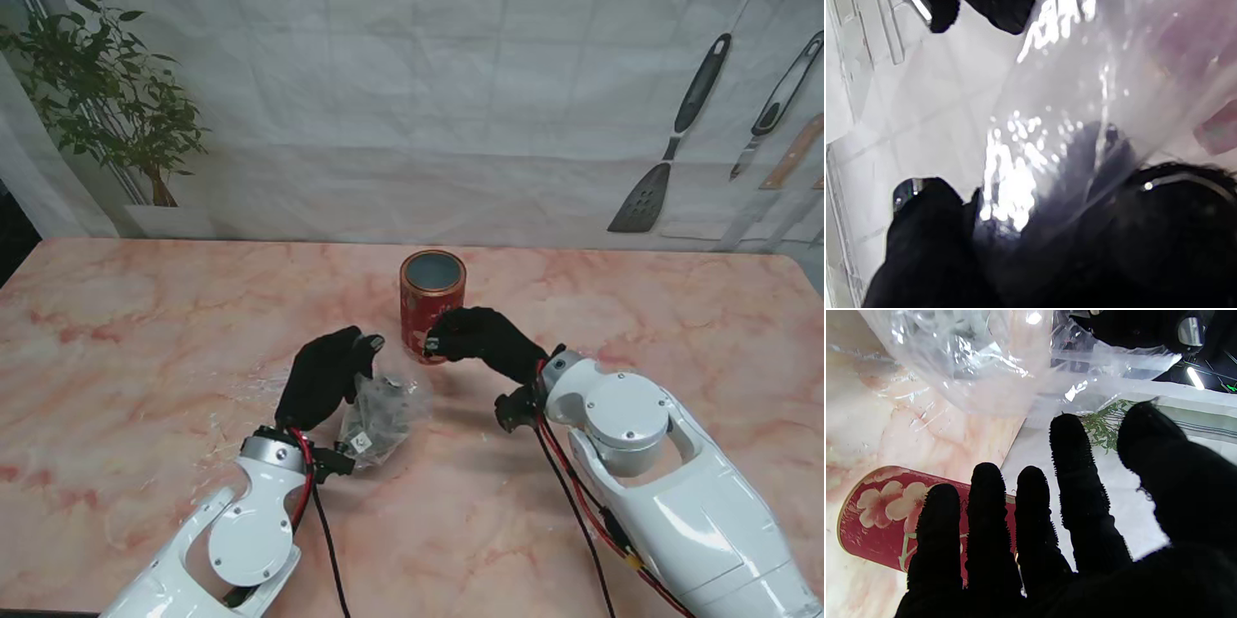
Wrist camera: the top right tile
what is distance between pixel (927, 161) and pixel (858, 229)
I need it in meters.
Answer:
Around 0.134 meters, point to point.
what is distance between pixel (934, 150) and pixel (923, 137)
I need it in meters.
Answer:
Around 0.025 meters, point to point.
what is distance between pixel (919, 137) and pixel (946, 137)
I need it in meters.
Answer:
Around 0.042 meters, point to point.
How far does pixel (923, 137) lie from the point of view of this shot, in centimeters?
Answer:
Maybe 60.8 centimeters.
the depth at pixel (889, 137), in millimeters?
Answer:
Pixel (889, 137) sits about 626 millimeters away.
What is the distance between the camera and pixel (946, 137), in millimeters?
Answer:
It's about 595 millimeters away.
